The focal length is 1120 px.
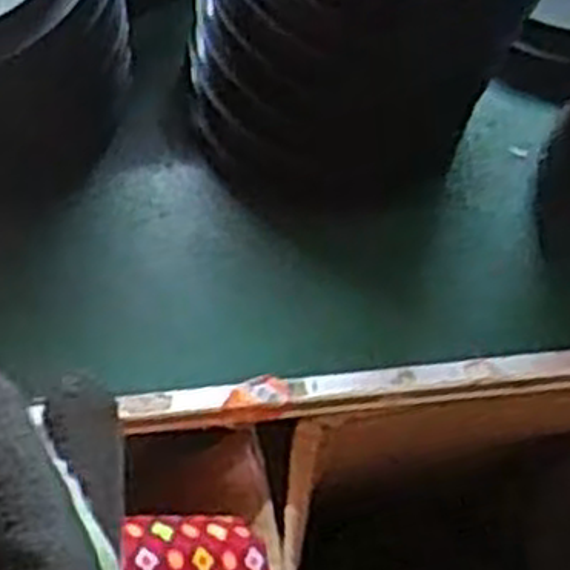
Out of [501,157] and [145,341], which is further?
[501,157]

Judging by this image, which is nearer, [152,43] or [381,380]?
[381,380]

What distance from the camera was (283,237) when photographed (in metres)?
0.473

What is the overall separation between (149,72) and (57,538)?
0.327m

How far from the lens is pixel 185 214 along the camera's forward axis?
475 millimetres

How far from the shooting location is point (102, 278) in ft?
1.509

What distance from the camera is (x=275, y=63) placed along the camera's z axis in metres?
0.421

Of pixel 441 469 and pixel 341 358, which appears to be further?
pixel 441 469

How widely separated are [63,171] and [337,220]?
0.119 meters

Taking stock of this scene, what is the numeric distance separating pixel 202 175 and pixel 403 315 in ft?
0.340

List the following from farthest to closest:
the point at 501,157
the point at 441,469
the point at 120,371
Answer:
the point at 441,469
the point at 501,157
the point at 120,371

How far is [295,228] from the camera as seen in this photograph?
18.67 inches

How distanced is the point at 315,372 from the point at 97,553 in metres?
0.227

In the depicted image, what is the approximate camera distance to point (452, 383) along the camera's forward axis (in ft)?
1.478

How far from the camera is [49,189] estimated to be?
0.472 meters

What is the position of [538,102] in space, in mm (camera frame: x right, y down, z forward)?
(112, -82, 510)

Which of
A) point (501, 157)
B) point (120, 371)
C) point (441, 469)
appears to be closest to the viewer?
point (120, 371)

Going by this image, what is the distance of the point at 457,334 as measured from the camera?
1.501ft

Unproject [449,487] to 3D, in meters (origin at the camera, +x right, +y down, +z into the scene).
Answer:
(0.078, 0.097, 0.559)

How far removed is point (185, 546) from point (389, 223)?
0.585ft

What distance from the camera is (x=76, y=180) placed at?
1.554 feet

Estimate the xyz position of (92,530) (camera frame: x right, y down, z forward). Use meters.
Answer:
(-0.039, 0.050, 0.228)

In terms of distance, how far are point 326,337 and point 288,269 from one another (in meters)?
0.034
